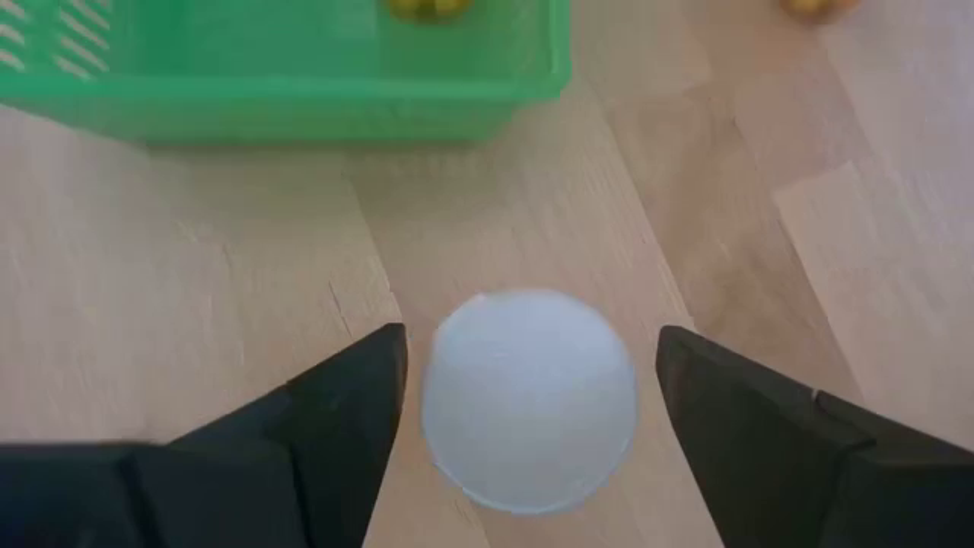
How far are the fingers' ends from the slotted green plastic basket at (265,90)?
3.4 in from the fingertips.
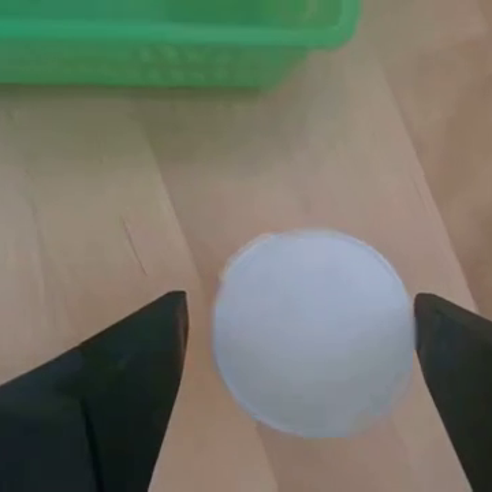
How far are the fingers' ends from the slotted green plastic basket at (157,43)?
3.0 in from the fingertips.
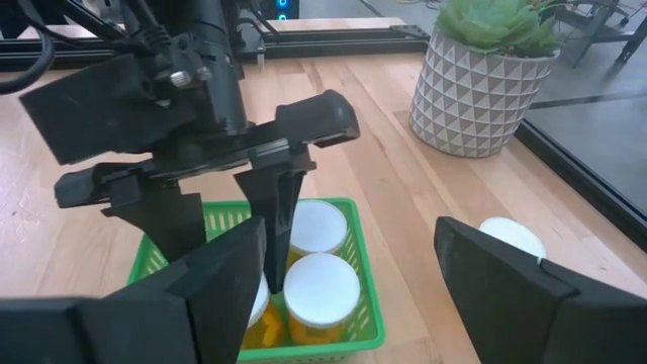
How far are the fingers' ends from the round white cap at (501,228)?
6.8 in from the fingertips.
